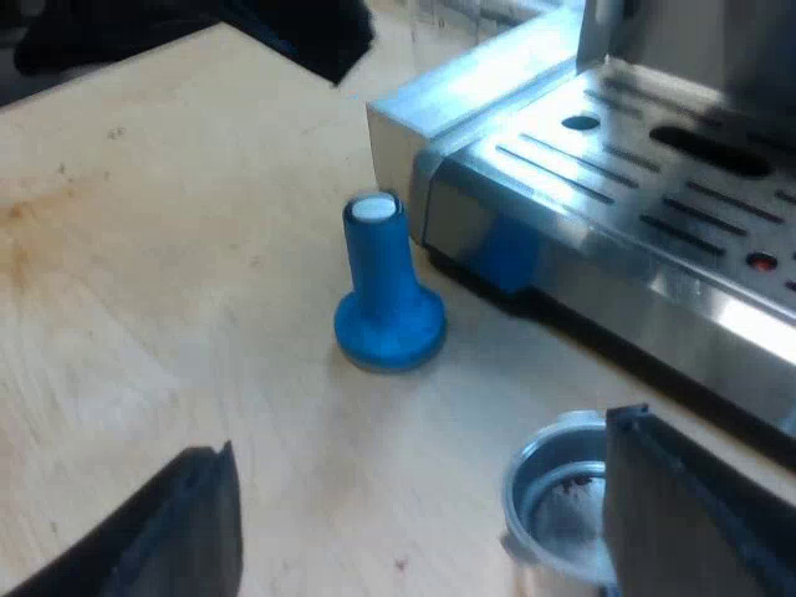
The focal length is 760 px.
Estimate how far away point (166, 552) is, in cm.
8.6
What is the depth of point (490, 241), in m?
0.333
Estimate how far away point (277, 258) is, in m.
0.400
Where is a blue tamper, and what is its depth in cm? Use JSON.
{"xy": [391, 320], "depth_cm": 30.7}
